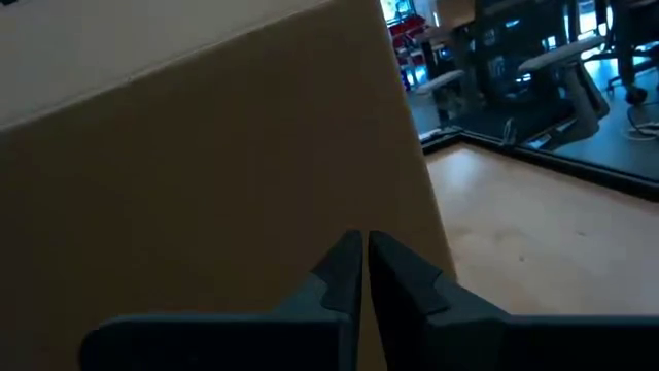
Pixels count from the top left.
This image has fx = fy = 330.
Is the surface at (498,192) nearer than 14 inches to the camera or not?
No.
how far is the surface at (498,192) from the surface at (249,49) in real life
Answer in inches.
18.6 inches.
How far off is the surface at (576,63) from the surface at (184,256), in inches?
61.7 inches.
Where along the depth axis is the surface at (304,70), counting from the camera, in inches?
5.8 inches.
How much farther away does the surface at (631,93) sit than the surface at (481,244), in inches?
74.3 inches.
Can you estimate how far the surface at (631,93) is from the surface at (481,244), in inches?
109.1 inches.
